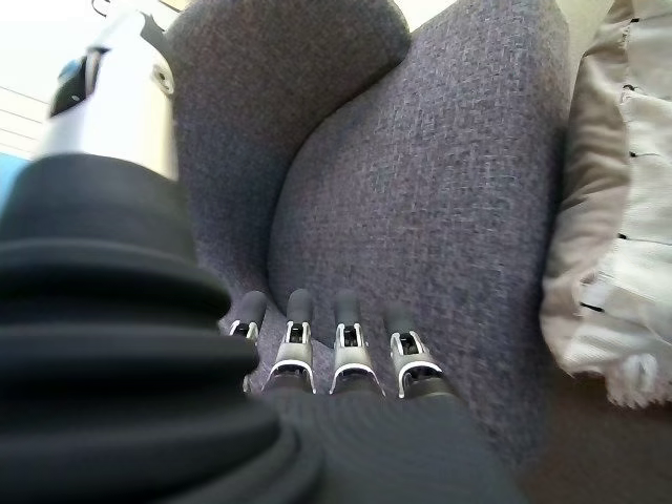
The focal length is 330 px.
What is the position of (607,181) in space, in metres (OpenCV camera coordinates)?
(0.278, -0.048, 0.315)

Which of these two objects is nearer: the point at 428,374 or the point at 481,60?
the point at 428,374

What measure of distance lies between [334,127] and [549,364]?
51.4cm

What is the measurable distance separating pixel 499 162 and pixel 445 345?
0.206 meters

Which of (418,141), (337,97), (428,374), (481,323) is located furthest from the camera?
(337,97)

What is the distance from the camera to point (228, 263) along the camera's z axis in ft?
2.270

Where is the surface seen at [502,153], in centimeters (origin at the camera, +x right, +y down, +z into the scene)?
(20.7, -8.5, 36.2)

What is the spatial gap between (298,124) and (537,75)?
1.479ft

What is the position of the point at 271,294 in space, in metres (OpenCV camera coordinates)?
(-0.085, 0.129, 0.674)

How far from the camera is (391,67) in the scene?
1.830ft

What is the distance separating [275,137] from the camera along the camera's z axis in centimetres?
74.2

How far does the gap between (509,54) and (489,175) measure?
154 millimetres

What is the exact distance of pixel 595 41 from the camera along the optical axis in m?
0.354

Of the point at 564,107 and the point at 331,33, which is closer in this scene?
the point at 564,107

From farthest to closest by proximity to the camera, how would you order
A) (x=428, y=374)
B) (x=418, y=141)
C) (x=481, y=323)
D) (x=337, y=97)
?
(x=337, y=97) > (x=418, y=141) > (x=481, y=323) > (x=428, y=374)

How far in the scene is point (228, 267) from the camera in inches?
26.91

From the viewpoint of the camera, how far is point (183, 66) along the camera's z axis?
64.5 centimetres

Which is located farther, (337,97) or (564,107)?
(337,97)

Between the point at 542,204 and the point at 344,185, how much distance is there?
0.946 ft

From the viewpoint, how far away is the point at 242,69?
63.1cm

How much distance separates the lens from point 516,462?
307mm

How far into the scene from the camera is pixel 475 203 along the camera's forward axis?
1.193ft

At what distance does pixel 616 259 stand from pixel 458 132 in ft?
0.684
